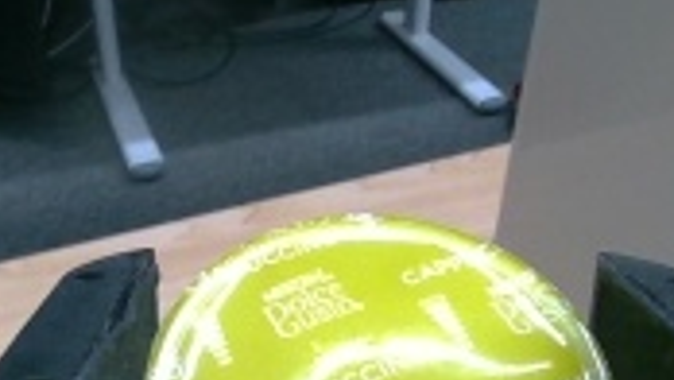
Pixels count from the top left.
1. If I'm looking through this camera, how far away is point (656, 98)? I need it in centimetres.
~18.9cm.
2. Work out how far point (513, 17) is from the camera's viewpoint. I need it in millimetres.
~2284mm.
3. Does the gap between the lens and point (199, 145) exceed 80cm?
Yep.
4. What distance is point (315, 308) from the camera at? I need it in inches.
~3.8in.
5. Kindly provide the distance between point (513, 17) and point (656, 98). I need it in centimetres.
~217.3cm.
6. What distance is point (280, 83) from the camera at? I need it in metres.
~1.925m.
